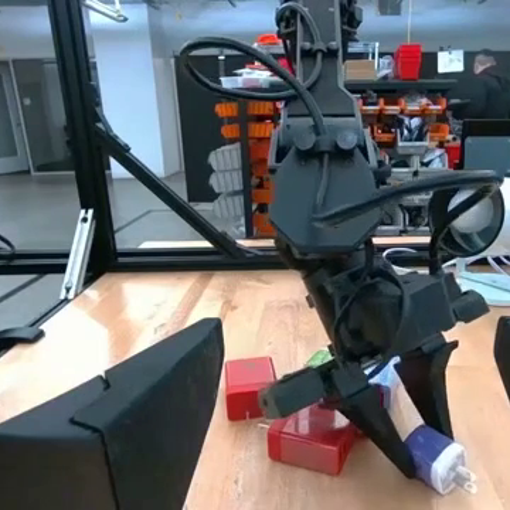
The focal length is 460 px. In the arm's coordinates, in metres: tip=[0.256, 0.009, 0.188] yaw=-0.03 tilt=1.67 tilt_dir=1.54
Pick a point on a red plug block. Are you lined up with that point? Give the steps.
Red plug block: pixel (250, 376)
Spot straight below the gripper: below the image
Gap right in the image ≈ -0.071 m
Gap up in the image ≈ 0.255 m
Image right, in the arm's axes = (cos(yaw), sin(yaw)) = (cos(-0.03), sin(-0.03)) = (1.000, -0.030)
Image up, in the arm's axes = (-sin(yaw), cos(yaw)) = (0.030, 1.000)
Move = gap right * image right + gap up * image up = -0.071 * (1.000, -0.030) + 0.255 * (0.030, 1.000) = (-0.063, 0.257) m
Goal = tip + move = (0.256, 0.009) + (-0.063, 0.257) = (0.193, 0.266) m
Distance to move = sqrt((-0.063)^2 + 0.257^2) = 0.265 m
Lined up (within 0.02 m)? 0.265 >= 0.02, so no
